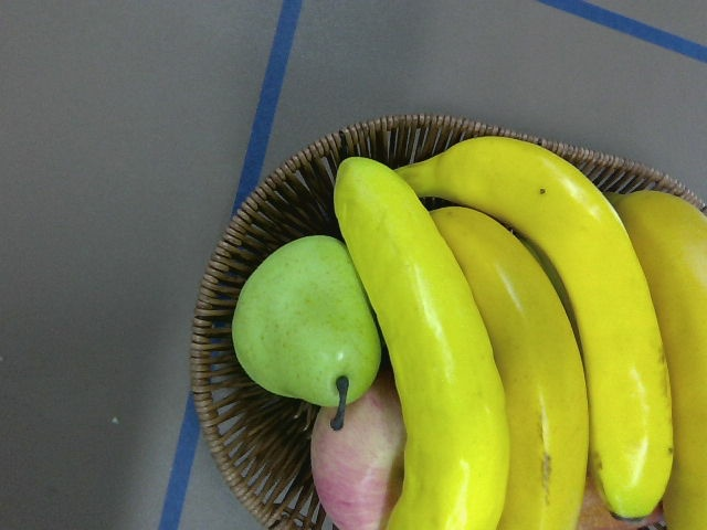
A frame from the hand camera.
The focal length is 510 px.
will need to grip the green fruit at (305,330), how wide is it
In reality, the green fruit at (305,330) is 6.5 cm wide.
